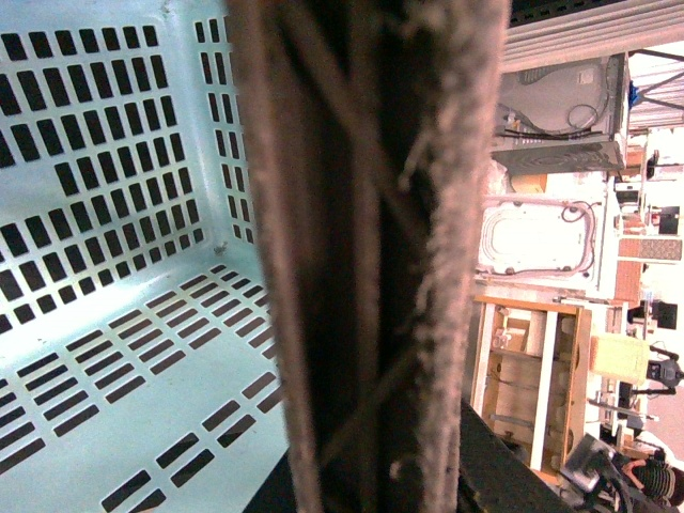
[request] depth from camera for the surface at (135, 286)
[reply] 32.8 centimetres.
[request] Okay, the surface at (98, 202) versus the surface at (93, 452): which one's closer to the camera?
[reply] The surface at (93, 452).
[request] In this picture, how far from the camera is the surface at (47, 424)?
[reply] 24.0 centimetres.
[request] From this vantage point, how far off is the surface at (47, 242)?
[reply] 27.2 centimetres.
[request] How much larger is the depth of the surface at (513, 17) than that of the surface at (150, 335)?
[reply] 37.9 centimetres.
